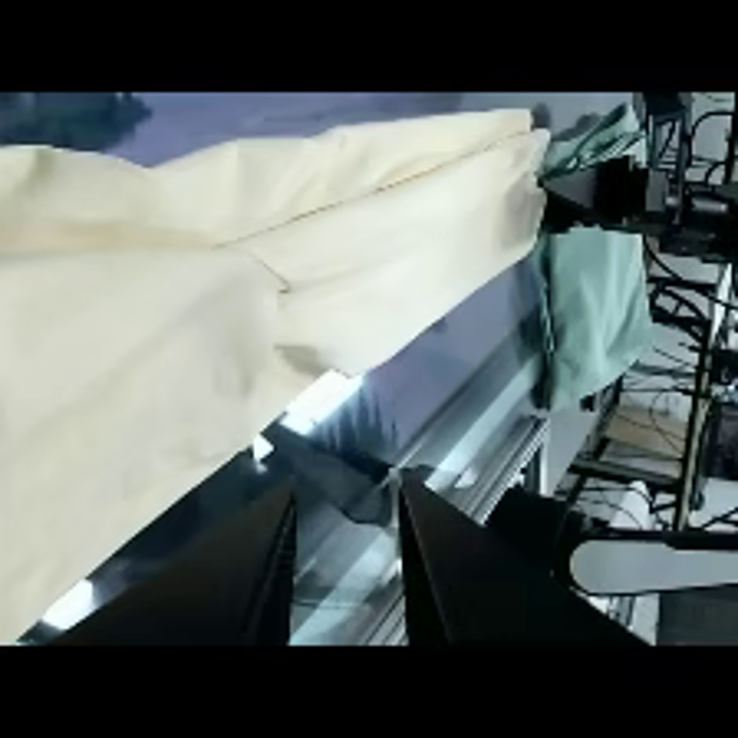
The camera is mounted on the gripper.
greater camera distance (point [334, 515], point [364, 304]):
Point [334, 515].
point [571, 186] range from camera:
61 cm.
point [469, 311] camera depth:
72 cm.
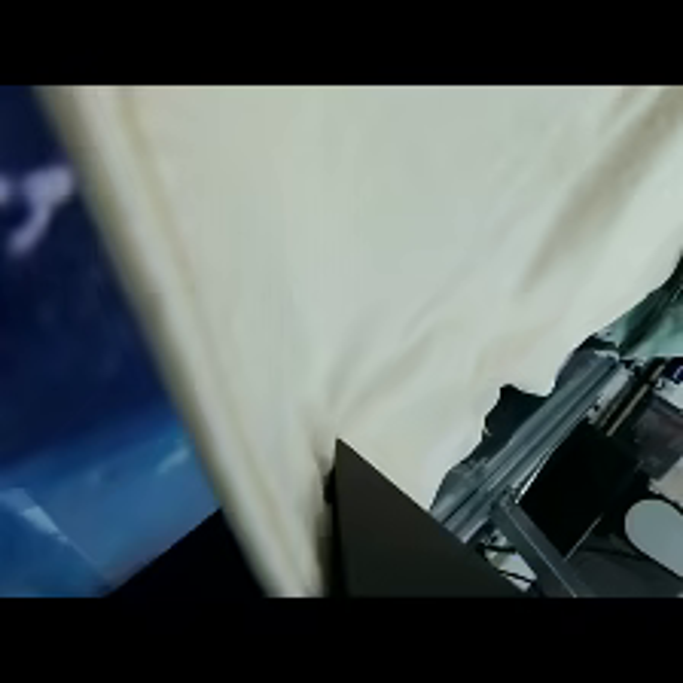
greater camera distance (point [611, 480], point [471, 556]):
Point [611, 480].
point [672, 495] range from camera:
69 cm.
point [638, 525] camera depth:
70 cm.
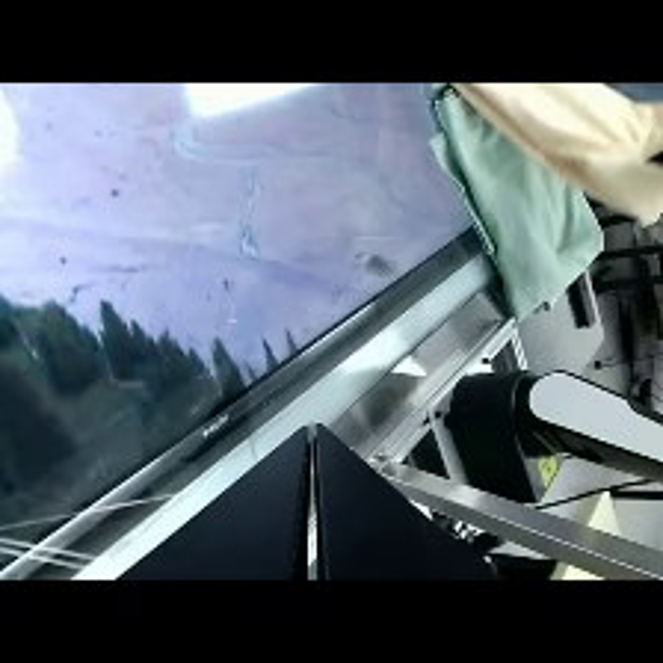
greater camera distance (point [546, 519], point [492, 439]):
Point [492, 439].
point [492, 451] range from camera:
73 cm.
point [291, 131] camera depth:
63 cm.
